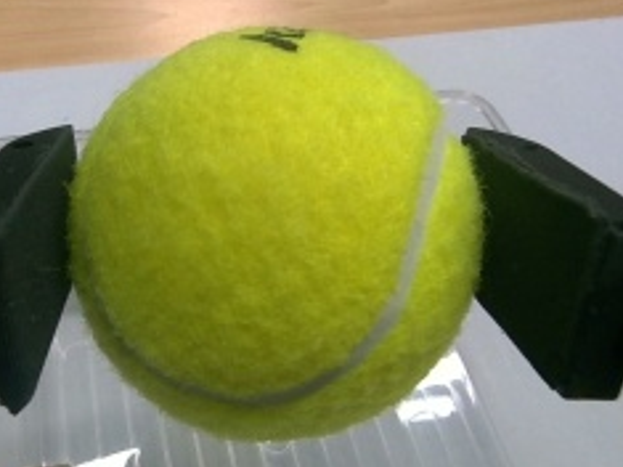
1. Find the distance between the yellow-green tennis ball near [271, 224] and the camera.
about 60 millimetres
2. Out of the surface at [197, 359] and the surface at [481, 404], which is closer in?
the surface at [197, 359]
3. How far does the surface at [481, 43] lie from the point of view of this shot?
about 333 millimetres
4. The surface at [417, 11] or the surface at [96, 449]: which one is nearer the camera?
the surface at [96, 449]
